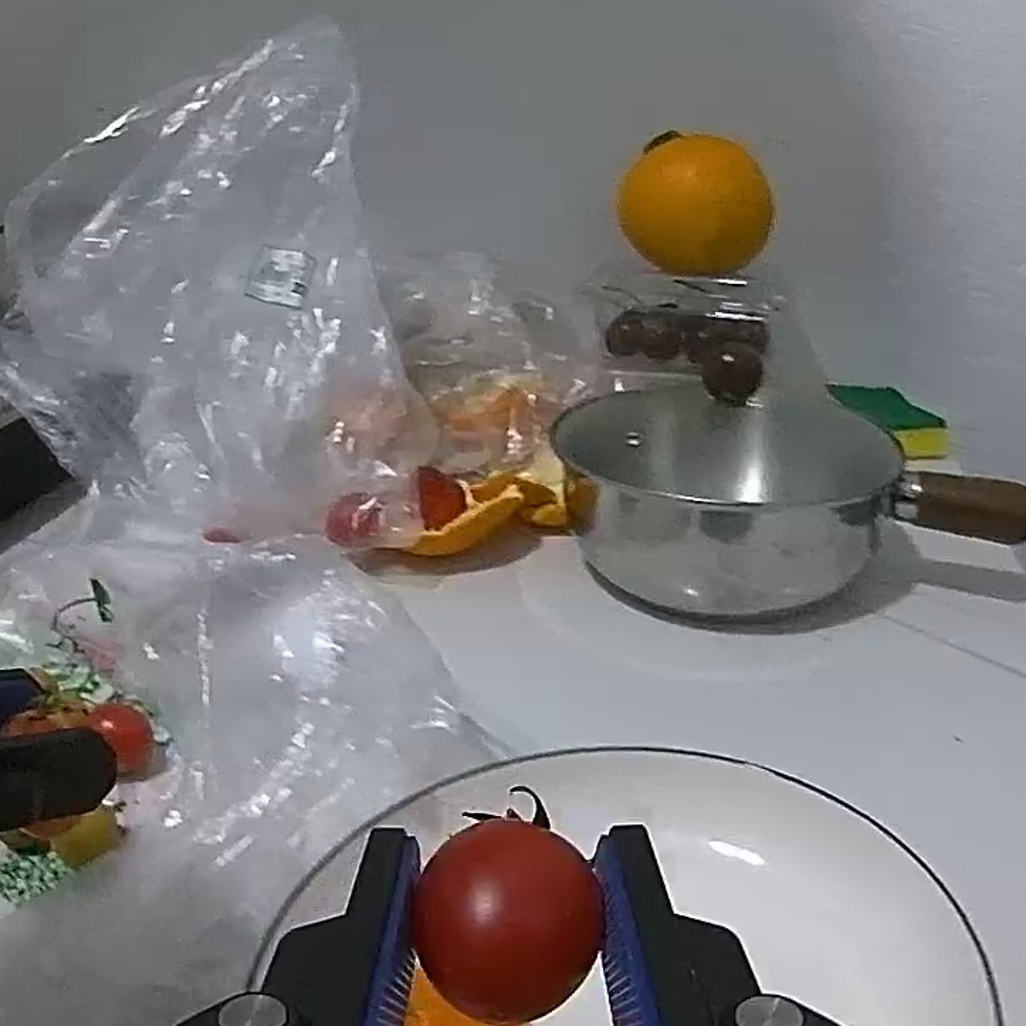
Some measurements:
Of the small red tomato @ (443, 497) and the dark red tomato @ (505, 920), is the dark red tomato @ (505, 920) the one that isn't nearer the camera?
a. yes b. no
b.

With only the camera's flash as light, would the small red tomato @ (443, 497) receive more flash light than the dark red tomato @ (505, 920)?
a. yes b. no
b.

